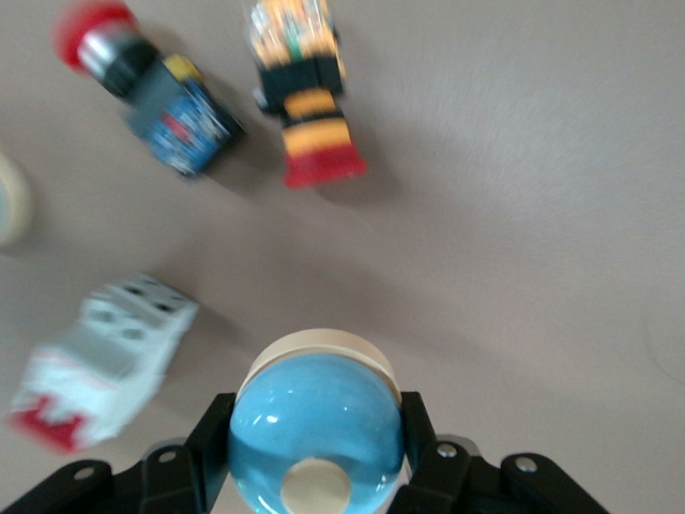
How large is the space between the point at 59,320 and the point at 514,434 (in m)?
0.279

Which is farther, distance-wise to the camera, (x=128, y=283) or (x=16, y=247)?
(x=16, y=247)

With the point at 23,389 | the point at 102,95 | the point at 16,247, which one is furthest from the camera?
the point at 23,389

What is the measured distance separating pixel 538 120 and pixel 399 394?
138 millimetres

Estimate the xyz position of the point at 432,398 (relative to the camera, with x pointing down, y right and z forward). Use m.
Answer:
(0.079, 0.050, 0.234)

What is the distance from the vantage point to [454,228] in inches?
8.13

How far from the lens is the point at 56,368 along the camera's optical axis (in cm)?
18.4

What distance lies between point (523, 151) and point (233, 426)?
6.66 inches

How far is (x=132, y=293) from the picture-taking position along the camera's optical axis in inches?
8.36

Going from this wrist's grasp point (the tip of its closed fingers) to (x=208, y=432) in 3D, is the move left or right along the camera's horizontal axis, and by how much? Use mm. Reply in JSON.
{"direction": "left", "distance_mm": 31}

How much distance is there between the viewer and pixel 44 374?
18.5 centimetres

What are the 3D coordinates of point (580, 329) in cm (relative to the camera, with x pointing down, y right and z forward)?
(3.6, 12.2, 21.2)

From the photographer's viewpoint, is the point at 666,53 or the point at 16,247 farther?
the point at 16,247

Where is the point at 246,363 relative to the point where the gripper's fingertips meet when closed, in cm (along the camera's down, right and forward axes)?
(0.2, -4.7, 8.0)

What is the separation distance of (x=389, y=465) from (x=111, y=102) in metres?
0.214

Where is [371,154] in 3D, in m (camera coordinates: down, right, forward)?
(-0.051, 0.013, 0.202)

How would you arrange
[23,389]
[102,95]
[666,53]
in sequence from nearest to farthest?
[666,53] → [102,95] → [23,389]

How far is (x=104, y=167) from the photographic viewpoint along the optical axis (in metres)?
0.221

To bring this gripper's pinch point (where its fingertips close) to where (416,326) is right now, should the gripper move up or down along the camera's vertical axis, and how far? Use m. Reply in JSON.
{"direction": "up", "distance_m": 0.023}

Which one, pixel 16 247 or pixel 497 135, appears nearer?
pixel 497 135

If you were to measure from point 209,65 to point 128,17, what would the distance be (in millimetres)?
38

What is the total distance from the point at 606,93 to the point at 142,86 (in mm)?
205

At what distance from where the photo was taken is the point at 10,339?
261 millimetres

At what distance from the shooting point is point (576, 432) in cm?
22.8

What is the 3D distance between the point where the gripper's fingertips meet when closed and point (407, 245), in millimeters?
92

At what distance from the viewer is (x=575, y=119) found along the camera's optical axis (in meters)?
0.186

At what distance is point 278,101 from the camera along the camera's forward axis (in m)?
0.177
